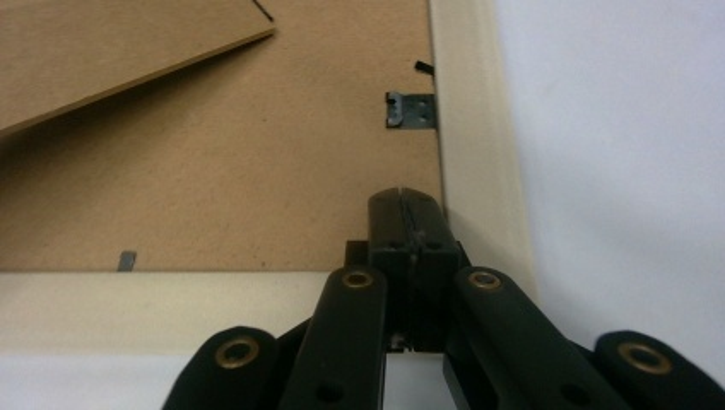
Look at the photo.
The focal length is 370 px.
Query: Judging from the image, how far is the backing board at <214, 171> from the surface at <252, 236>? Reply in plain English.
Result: 3.2 cm
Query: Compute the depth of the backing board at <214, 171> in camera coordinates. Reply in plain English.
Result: Its depth is about 13.5 cm.
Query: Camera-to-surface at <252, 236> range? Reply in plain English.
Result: I'd say 12.1 cm.
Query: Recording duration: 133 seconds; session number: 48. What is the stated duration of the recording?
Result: 133 seconds
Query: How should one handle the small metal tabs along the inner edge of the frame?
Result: Bend them gently to avoid snapping.
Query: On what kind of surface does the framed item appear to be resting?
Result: It is resting on a plain white surface.
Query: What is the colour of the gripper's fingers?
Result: The gripper's fingers are black.
